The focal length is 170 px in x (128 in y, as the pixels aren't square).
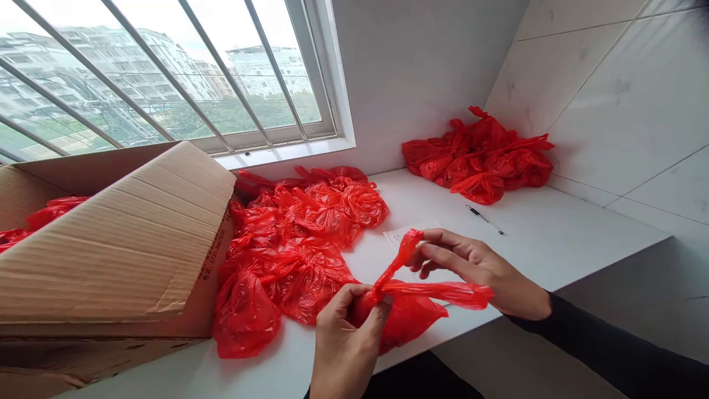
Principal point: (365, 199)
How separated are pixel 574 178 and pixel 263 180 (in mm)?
958

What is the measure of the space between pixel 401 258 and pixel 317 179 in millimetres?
493

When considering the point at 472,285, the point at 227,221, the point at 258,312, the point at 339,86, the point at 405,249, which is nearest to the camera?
the point at 472,285

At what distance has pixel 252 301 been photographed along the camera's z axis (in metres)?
0.295

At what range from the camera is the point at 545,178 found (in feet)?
1.831

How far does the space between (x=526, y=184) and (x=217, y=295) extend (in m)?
0.862

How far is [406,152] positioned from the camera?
0.653 metres

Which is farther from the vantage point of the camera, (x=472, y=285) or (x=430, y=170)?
(x=430, y=170)

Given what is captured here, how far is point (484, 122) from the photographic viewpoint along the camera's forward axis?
571 millimetres

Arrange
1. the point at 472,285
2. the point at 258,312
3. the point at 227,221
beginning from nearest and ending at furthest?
the point at 472,285, the point at 258,312, the point at 227,221

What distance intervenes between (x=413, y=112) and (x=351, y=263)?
0.700 meters

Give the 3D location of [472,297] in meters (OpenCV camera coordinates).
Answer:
(0.084, 0.102, 0.137)

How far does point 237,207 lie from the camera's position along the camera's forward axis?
48.2cm

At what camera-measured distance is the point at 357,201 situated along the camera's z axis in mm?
484

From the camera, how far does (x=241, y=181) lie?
53.5cm

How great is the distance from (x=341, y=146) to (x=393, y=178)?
25.4cm

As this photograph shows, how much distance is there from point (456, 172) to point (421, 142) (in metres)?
0.214

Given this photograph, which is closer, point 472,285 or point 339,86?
point 472,285

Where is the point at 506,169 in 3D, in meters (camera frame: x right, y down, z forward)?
(0.421, -0.119, 0.521)

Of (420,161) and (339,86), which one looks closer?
(339,86)

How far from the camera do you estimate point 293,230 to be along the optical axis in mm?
441

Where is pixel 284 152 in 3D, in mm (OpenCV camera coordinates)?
(-310, -239, 669)

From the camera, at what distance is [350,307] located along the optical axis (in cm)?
22.4
